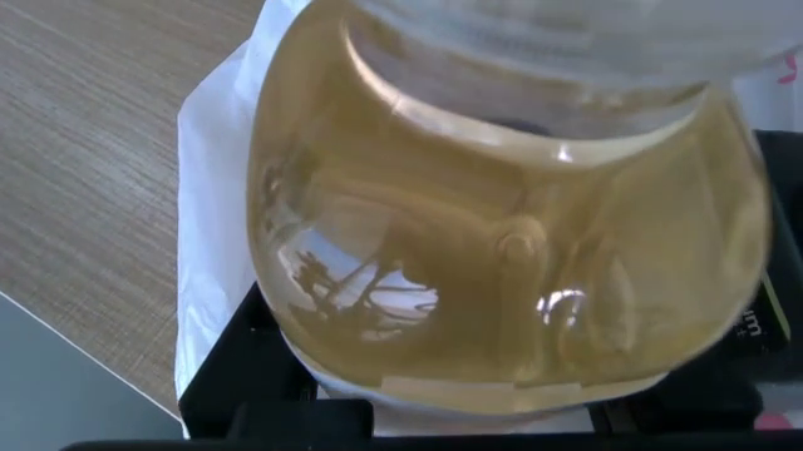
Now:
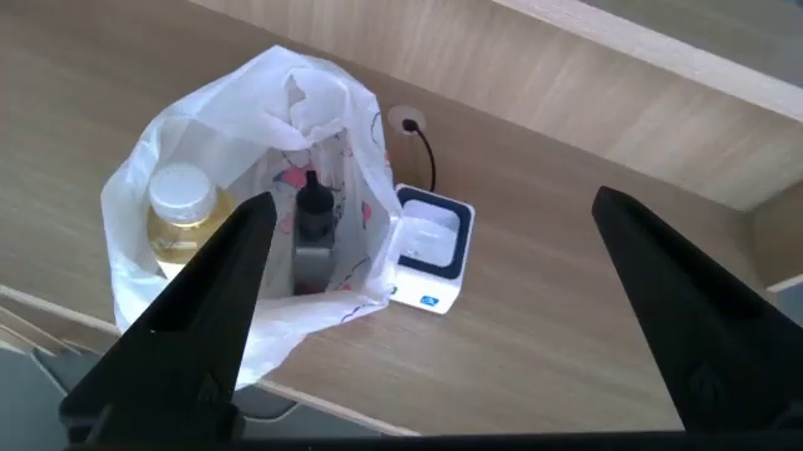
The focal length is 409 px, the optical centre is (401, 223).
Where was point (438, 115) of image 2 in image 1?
out of view
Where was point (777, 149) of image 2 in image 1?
out of view
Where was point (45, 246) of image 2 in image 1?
[94, 212]
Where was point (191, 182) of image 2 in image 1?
out of view
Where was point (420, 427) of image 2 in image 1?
out of view
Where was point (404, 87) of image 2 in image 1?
out of view
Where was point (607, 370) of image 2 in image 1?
out of view
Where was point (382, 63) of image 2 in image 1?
out of view
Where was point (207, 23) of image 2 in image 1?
out of view
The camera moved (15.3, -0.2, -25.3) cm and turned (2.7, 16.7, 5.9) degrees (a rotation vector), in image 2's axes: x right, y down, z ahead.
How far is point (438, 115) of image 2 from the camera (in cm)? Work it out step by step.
In image 1: out of view, so can't triangulate
Depth ≈ 62.4 cm
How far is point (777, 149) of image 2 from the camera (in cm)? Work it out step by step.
In image 1: out of view, so can't triangulate
Depth ≈ 57.6 cm
